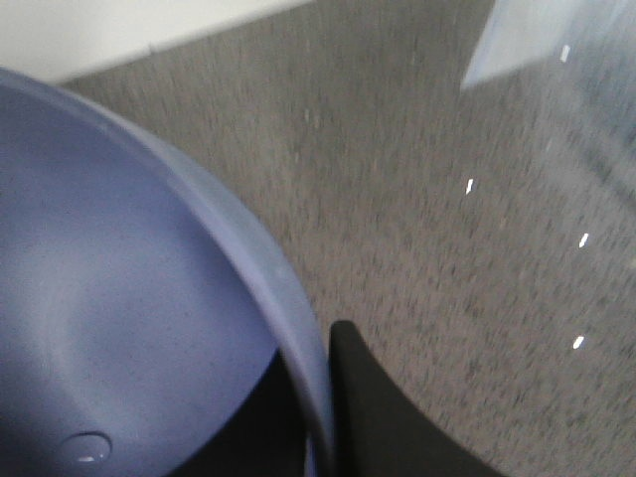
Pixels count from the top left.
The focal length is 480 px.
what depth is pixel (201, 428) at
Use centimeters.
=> ~14.1 cm.
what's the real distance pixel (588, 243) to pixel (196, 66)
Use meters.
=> ~0.344 m.
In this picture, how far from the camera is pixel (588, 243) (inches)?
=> ~14.1 in.
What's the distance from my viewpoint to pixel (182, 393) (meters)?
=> ~0.142 m.
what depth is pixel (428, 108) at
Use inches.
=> ~15.7 in.
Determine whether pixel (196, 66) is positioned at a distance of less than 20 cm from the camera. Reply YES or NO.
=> NO.
